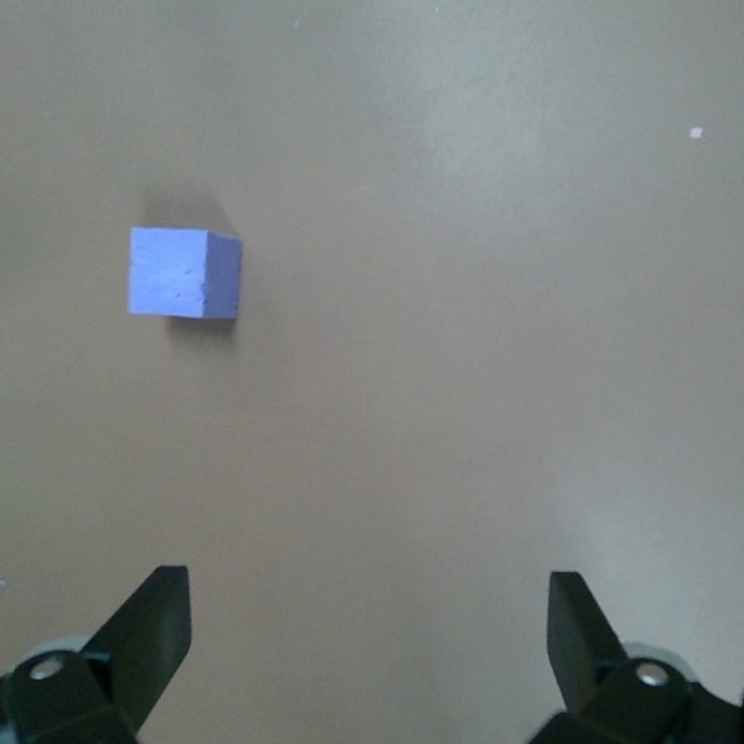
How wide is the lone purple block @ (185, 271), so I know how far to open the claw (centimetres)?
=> 8.1
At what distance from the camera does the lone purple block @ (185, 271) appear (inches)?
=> 17.1
